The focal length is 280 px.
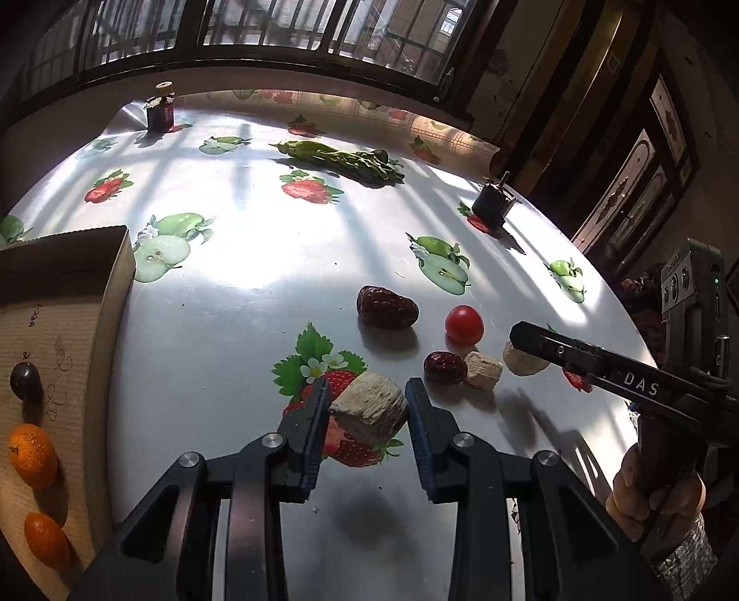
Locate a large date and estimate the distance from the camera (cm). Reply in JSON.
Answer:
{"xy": [387, 308], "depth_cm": 18.9}

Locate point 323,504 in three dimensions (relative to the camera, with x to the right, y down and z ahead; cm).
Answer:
(-2.3, 9.7, 11.8)

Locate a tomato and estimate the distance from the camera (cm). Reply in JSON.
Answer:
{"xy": [464, 324], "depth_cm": 20.5}

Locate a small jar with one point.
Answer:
(160, 110)

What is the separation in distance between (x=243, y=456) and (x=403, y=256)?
0.23 m

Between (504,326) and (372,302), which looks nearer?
(372,302)

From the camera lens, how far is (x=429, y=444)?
75 mm

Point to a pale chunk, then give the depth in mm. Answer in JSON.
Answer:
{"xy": [369, 408], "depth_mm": 101}

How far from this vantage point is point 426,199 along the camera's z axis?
389 mm

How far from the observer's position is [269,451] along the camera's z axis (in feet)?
0.22

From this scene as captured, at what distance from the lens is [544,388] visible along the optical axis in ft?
0.72

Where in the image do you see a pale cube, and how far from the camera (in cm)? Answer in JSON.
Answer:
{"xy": [482, 370], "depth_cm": 18.3}

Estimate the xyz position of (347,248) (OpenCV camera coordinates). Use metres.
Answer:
(-0.019, -0.057, 0.251)

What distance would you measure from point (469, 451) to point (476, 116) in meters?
1.52

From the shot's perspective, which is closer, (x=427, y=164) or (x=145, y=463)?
(x=145, y=463)

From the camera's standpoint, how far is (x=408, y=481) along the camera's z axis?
13.8 centimetres

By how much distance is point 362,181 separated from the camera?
358 mm

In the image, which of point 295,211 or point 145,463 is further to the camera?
point 295,211

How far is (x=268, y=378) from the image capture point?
0.15 meters

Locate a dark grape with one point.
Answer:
(25, 381)

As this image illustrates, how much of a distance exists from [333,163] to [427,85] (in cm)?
112.4

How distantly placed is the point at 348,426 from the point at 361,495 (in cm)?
5.4

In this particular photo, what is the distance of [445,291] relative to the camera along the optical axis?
25.7 cm
